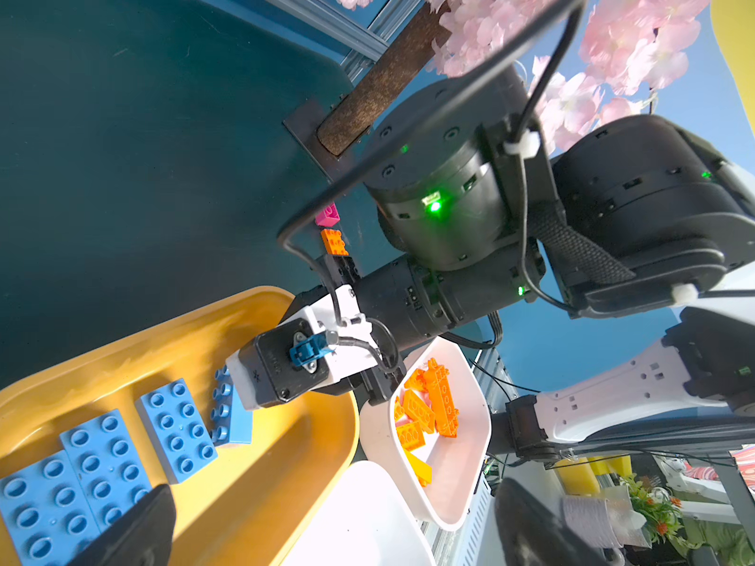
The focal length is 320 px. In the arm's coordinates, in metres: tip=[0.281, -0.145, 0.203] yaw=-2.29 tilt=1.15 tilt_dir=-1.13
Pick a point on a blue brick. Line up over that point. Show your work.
Blue brick: at (166, 407)
Going straight down, the gripper lands at: (142, 505)
Error right in the picture ≈ -0.005 m (as if seen from straight overhead; perspective puts the point's pixel right of the landing spot)
Error up in the picture ≈ 0.058 m
Picture right, in the arm's axes = (cos(yaw), sin(yaw)) = (cos(-2.29), sin(-2.29)) = (-0.659, -0.752)
Picture up, in the arm's axes = (-sin(yaw), cos(yaw)) = (0.752, -0.659)
Move = error right * picture right + error up * picture up = -0.005 * (-0.659, -0.752) + 0.058 * (0.752, -0.659) = (0.047, -0.034) m
Goal = tip + move = (0.281, -0.145) + (0.047, -0.034) = (0.328, -0.179) m
Length of the move = sqrt(0.047^2 + (-0.034)^2) = 0.058 m
Lined up before the move (within 0.02 m)? 0.058 >= 0.02, so no
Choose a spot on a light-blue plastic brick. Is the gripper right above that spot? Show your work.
Light-blue plastic brick: at (100, 449)
Going straight down, the gripper lands at: (142, 505)
Error right in the picture ≈ -0.038 m
Error up in the picture ≈ 0.028 m
Picture right, in the arm's axes = (cos(yaw), sin(yaw)) = (cos(-2.29), sin(-2.29)) = (-0.659, -0.752)
Picture up, in the arm's axes = (-sin(yaw), cos(yaw)) = (0.752, -0.659)
Move = error right * picture right + error up * picture up = -0.038 * (-0.659, -0.752) + 0.028 * (0.752, -0.659) = (0.046, 0.010) m
Goal = tip + move = (0.281, -0.145) + (0.046, 0.010) = (0.327, -0.135) m
Length of the move = sqrt(0.046^2 + 0.010^2) = 0.047 m
Lined up (within 0.02 m)? 0.047 >= 0.02, so no
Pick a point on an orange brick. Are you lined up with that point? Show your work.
Orange brick: at (418, 409)
Going straight down, the gripper lands at: (142, 505)
Error right in the picture ≈ 0.328 m
Error up in the picture ≈ 0.112 m
Picture right, in the arm's axes = (cos(yaw), sin(yaw)) = (cos(-2.29), sin(-2.29)) = (-0.659, -0.752)
Picture up, in the arm's axes = (-sin(yaw), cos(yaw)) = (0.752, -0.659)
Move = error right * picture right + error up * picture up = 0.328 * (-0.659, -0.752) + 0.112 * (0.752, -0.659) = (-0.132, -0.320) m
Goal = tip + move = (0.281, -0.145) + (-0.132, -0.320) = (0.149, -0.465) m
Length of the move = sqrt((-0.132)^2 + (-0.320)^2) = 0.346 m
Lined up (within 0.02 m)? 0.346 >= 0.02, so no
